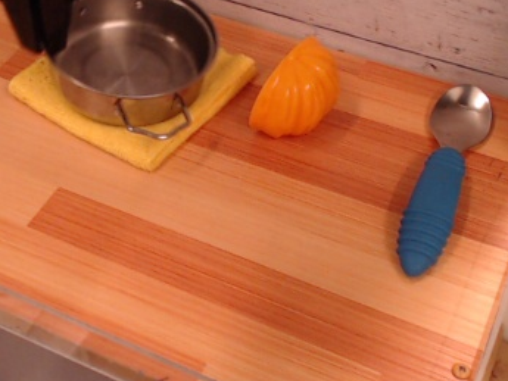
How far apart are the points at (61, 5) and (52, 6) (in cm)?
0.5
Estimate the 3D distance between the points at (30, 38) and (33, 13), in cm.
1.5
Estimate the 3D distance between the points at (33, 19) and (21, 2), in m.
0.027
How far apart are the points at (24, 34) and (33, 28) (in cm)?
1.1
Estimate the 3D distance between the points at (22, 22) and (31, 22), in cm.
1.1
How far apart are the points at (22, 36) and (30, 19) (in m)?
0.010
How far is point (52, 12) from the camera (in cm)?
47.6
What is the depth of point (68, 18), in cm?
47.9
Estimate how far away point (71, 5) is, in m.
0.473
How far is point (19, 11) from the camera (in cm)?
47.6
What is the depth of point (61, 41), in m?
0.493
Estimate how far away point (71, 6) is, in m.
0.474
